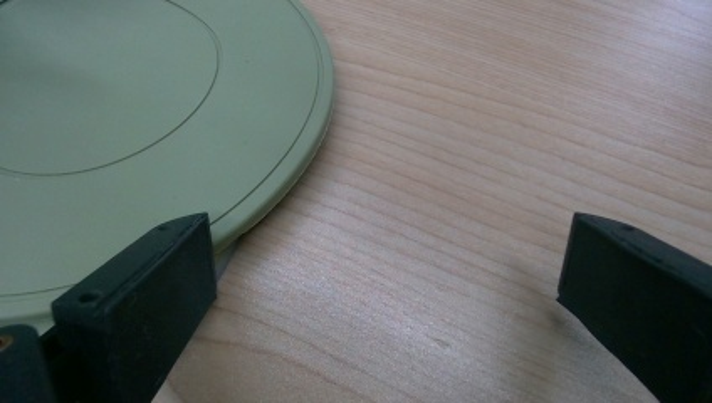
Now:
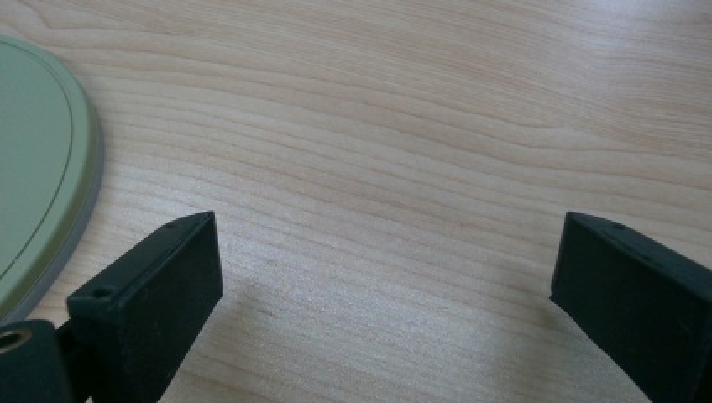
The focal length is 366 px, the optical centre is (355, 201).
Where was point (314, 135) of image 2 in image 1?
[474, 154]
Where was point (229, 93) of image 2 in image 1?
[379, 99]
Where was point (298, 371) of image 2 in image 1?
out of view
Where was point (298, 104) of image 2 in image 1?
[452, 119]
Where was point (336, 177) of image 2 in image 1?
[502, 202]
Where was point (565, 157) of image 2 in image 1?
out of view
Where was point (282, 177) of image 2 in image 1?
[445, 196]
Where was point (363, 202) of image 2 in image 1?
[534, 233]
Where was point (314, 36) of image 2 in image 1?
[461, 46]
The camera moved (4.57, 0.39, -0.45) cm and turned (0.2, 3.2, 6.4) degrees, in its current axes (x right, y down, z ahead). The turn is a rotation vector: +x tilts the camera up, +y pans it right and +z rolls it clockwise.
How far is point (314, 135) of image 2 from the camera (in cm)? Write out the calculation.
In image 1: (474, 154)
Lens distortion: small
Without the rotation = (474, 154) rotated by (-0.2, -3.2, -6.4) degrees = (446, 144)
Parallax in x = 446 − 314 = 132 px
Pixels from centre = 446 − 355 = 91 px
Depth = (focal length × move right − pixels from centre × move ahead) / parallax = (366 × 4.57 − 91 × (-0.45)) / 132 = (1672.62 − (-40.95)) / 132 = 1713.57 / 132 = 13.0 cm
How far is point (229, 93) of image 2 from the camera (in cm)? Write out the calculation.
In image 1: (379, 99)
Lens distortion: small
Without the rotation = (379, 99) rotated by (-0.2, -3.2, -6.4) degrees = (347, 100)
Parallax in x = 347 − 229 = 118 px
Pixels from centre = 347 − 355 = -8 px
Depth = (focal length × move right − pixels from centre × move ahead) / parallax = (366 × 4.57 − (-8) × (-0.45)) / 118 = (1672.62 − 3.6) / 118 = 1669.02 / 118 = 14.1 cm
